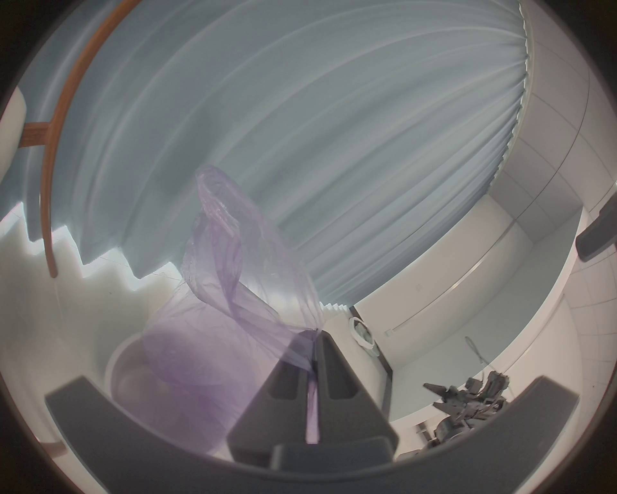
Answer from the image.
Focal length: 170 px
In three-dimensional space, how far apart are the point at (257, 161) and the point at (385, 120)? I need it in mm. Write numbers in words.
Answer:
Three hundred eighty-two millimetres.
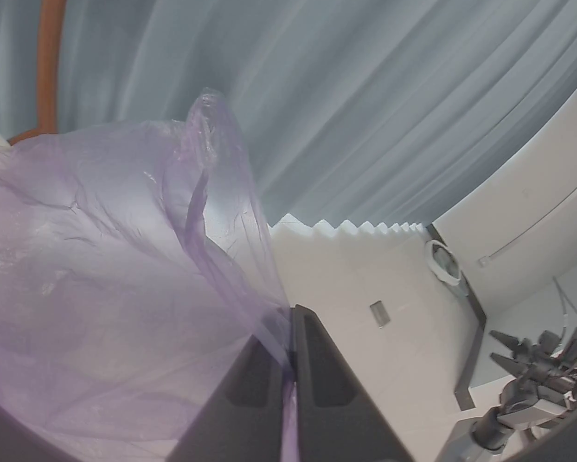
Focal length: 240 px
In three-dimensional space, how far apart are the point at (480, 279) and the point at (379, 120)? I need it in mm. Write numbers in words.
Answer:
Two thousand one hundred four millimetres.
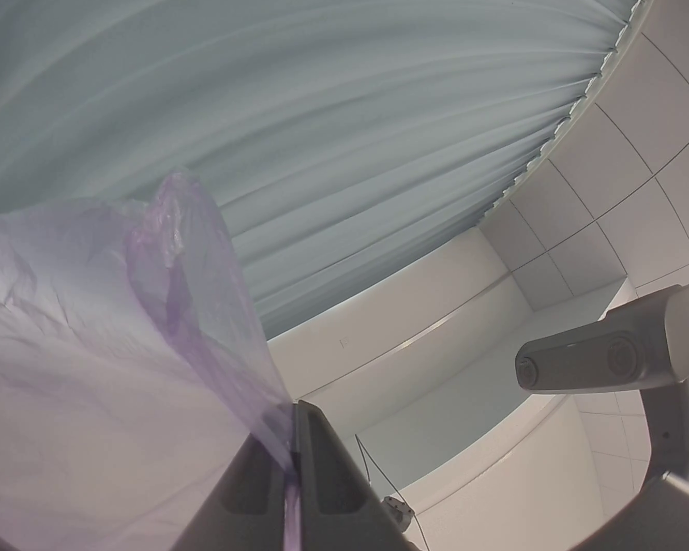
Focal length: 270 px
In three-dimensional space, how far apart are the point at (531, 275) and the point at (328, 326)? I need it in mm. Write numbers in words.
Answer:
One thousand eight hundred ninety-one millimetres.
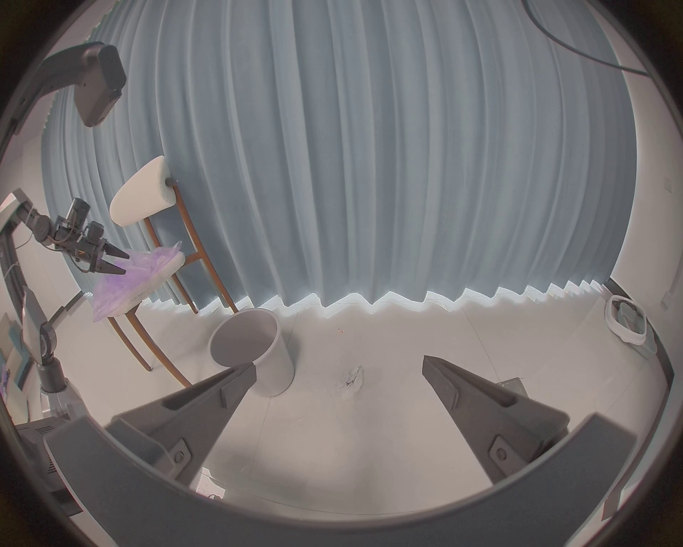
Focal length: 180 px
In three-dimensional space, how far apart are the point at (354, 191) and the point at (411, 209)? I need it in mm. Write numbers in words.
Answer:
Two hundred sixteen millimetres.
